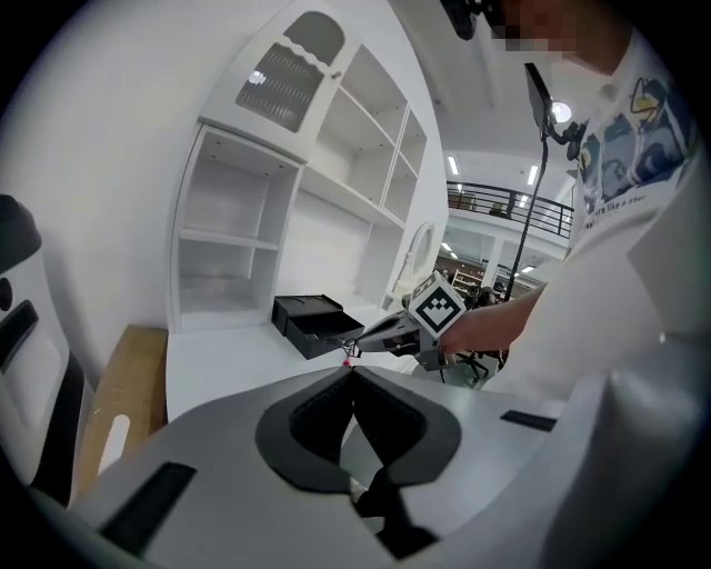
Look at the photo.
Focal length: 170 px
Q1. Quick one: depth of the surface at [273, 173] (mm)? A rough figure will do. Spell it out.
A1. four hundred seventy-one millimetres

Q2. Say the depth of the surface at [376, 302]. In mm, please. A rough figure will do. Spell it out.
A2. one thousand seventy millimetres

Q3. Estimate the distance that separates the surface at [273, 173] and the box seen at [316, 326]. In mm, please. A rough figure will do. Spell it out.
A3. five hundred forty-two millimetres

